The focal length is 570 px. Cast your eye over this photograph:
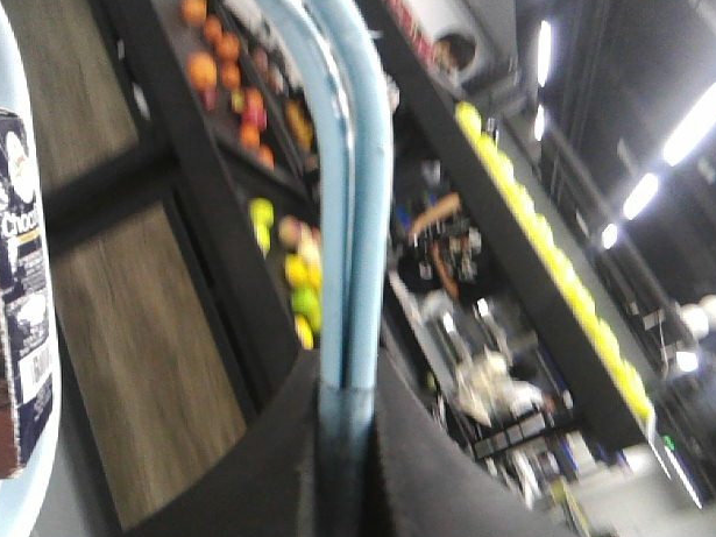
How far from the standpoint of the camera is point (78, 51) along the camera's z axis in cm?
165.8

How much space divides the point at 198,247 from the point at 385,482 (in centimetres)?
131.7

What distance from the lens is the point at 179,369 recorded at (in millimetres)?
1418

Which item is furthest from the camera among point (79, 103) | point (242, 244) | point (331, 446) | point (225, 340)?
point (79, 103)

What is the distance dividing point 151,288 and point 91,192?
0.32 meters

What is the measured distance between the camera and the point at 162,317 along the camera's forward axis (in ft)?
4.74

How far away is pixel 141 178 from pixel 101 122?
0.967 feet

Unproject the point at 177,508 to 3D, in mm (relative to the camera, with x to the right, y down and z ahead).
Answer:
(-20, 27, 65)

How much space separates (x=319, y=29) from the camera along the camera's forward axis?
0.08m

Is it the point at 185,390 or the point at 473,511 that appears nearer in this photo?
the point at 473,511

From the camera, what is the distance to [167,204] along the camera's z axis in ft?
4.67

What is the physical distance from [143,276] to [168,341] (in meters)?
0.18

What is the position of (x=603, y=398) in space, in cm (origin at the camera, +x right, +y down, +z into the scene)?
(57.3, 30.4, 138.1)

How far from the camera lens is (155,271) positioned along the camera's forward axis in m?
1.47

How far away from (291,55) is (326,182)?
1.9 cm

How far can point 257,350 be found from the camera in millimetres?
1032

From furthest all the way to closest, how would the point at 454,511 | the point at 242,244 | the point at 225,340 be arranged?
the point at 225,340 > the point at 242,244 > the point at 454,511

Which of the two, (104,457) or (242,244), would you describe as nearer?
(242,244)

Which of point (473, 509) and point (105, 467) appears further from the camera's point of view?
point (105, 467)

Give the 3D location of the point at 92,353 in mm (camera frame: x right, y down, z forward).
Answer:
(-685, 219, 1487)

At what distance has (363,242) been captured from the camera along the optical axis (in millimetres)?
87

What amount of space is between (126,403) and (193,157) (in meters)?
0.69

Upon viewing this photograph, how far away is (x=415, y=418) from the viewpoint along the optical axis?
0.300ft
